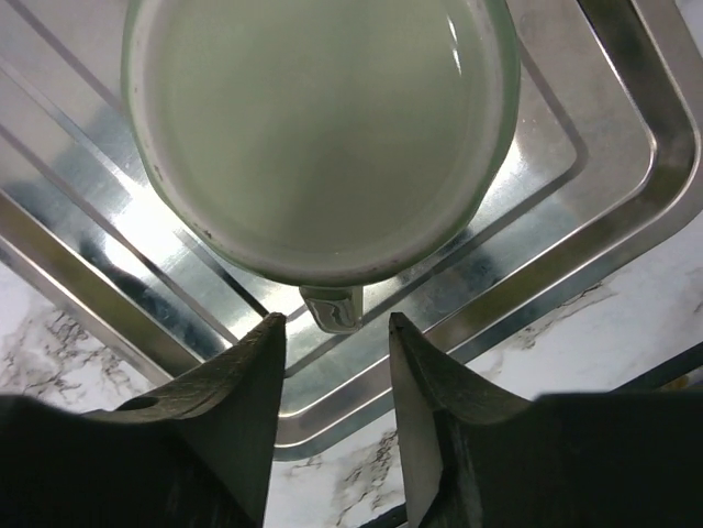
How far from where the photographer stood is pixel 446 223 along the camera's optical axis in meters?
0.090

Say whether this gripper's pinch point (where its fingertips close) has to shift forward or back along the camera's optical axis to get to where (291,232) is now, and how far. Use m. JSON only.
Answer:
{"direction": "back", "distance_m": 0.056}

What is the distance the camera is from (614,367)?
0.213 m

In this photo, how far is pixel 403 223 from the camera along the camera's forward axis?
0.090 metres

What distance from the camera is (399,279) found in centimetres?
19.5

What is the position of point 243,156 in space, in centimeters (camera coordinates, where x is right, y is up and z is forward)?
(-2.2, 2.2, 8.7)

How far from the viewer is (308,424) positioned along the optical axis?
0.227m

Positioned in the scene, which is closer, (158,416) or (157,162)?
(158,416)

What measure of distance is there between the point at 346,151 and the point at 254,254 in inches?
1.19

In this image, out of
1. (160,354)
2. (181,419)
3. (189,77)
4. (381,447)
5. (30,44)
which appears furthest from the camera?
(381,447)

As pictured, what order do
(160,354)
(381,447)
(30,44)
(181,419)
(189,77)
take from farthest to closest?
(381,447) → (160,354) → (30,44) → (189,77) → (181,419)

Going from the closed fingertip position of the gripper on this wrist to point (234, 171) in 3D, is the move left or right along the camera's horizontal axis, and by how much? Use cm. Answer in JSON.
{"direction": "left", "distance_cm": 1.8}

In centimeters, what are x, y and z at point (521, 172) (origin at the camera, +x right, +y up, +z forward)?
(6.7, 3.8, 17.4)

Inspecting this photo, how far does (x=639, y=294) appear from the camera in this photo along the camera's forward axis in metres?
0.195

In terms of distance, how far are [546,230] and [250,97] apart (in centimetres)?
14.4

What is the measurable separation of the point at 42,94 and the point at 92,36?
3.2 centimetres

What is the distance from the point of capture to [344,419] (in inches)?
8.74

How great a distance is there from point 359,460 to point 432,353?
0.167m

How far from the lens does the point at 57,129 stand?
171 millimetres

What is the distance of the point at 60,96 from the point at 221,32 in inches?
5.05

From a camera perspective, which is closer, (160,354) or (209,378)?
(209,378)

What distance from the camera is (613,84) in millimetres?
159

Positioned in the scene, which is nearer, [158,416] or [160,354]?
[158,416]

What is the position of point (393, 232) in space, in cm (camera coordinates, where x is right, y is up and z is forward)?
(0.8, 0.7, 9.1)

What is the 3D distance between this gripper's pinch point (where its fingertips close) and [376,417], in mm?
92

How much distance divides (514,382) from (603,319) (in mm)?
52

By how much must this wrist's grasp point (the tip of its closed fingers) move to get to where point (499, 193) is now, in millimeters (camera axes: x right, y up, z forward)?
(66, 50, 28)
